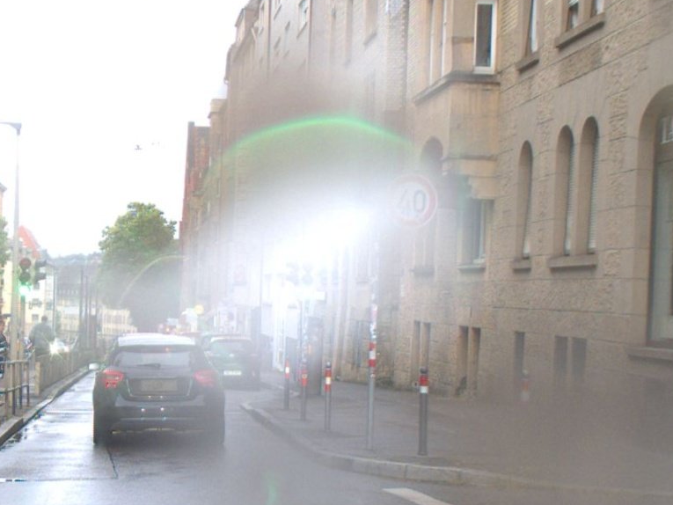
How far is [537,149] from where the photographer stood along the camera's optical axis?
80.4 feet

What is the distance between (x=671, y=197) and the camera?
19.7m

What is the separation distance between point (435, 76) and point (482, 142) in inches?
85.7

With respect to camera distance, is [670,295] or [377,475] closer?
[377,475]

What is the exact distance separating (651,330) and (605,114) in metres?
3.29

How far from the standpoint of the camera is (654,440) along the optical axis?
1665 cm

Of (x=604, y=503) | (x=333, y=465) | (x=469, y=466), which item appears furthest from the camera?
(x=333, y=465)

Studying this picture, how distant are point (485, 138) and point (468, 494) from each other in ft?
47.6

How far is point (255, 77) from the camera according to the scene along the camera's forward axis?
75388 mm

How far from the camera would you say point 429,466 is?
1408 centimetres

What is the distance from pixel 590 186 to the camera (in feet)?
72.6

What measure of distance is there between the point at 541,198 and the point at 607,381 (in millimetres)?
4425

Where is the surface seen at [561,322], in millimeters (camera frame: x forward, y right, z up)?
(22864, 3515, -1054)

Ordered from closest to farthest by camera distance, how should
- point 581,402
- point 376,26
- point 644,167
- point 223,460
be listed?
point 223,460 < point 644,167 < point 581,402 < point 376,26

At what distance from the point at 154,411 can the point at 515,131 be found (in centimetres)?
1052

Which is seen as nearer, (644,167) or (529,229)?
(644,167)

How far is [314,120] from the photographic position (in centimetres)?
5465

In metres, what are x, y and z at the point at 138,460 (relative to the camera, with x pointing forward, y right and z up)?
(16.98, -2.38, -2.40)

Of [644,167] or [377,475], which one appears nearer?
[377,475]

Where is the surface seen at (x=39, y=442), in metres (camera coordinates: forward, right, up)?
(19.15, -4.08, -2.49)

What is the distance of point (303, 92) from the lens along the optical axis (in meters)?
56.4

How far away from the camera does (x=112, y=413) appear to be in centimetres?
1790

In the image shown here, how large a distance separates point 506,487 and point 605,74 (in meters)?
9.55
